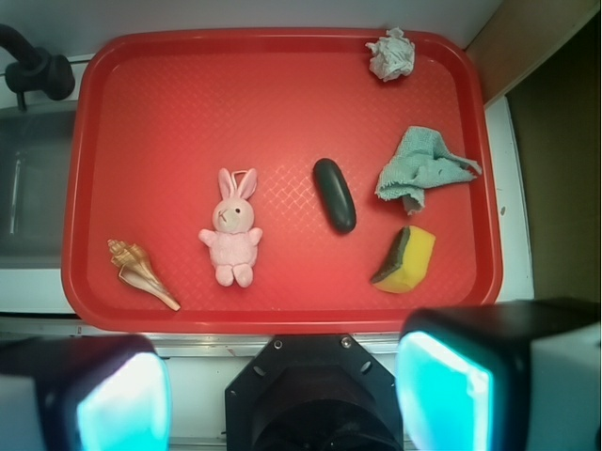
Is there a crumpled white wad in view? Yes or no?
=> Yes.
Give a pixel on the pink bunny, and its distance along the optical axis in cm.
=> (233, 231), 26.0 cm
Compute the depth of the spot at pixel (317, 223) in camera coordinates.
=> 29.4 cm.
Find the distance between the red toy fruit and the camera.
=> I'd need a view that shows the red toy fruit, and this one doesn't.
Is there a sponge in view? Yes or no?
=> Yes.
So which is further, the spot at pixel (39, 241) or the spot at pixel (601, 227)?
=> The spot at pixel (39, 241).
Less than 38 cm from the camera: is that where the light teal cloth is? Yes or no?
=> Yes.
